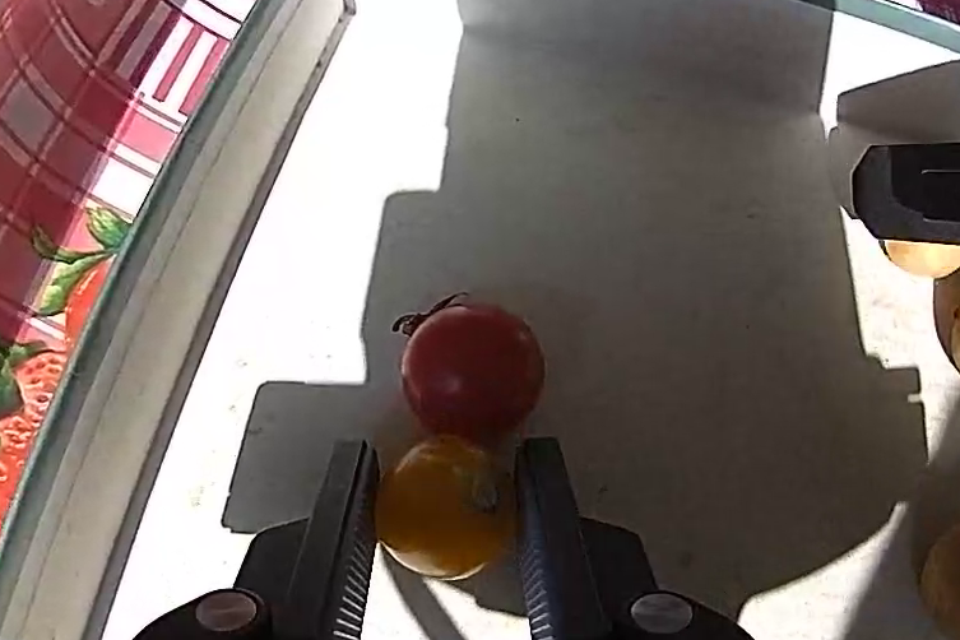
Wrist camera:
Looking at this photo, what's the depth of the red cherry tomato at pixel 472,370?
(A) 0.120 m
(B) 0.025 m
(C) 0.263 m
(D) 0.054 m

(A)

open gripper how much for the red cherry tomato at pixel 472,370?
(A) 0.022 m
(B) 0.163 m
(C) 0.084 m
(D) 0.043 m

(A)

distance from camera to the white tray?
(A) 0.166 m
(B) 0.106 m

(A)

